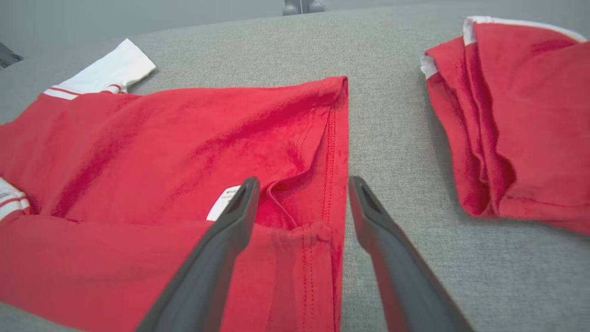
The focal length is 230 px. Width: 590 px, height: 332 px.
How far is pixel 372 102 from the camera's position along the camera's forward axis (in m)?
0.210

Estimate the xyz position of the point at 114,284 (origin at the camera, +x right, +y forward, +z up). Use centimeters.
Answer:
(-12.6, 15.5, -8.4)

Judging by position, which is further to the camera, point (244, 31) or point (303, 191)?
point (244, 31)

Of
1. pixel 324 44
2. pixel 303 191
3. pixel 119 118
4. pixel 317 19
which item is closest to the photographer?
pixel 303 191

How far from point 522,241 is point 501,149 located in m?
0.068

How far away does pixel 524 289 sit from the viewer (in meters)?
0.134

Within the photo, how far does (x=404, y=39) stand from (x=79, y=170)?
351 mm

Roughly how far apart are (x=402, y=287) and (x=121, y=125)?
252 mm

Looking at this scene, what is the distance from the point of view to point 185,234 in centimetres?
15.7

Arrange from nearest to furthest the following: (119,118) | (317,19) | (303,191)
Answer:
(303,191)
(119,118)
(317,19)

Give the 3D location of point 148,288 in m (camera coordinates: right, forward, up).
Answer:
(-0.100, 0.152, -0.085)

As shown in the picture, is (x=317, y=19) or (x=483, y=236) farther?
(x=317, y=19)

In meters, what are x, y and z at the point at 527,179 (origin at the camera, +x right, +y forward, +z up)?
(0.129, 0.120, -0.008)

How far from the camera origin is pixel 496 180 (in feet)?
0.431

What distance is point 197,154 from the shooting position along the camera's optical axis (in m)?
0.194

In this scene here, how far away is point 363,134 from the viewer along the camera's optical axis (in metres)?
0.195

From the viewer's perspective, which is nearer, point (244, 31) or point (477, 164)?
point (477, 164)

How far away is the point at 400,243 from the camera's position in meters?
0.072

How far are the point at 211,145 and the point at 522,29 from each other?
25.9 cm

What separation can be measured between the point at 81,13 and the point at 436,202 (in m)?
0.943

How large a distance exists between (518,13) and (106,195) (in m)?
0.488

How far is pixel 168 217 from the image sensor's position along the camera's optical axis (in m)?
0.180

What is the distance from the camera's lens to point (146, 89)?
26.5 cm
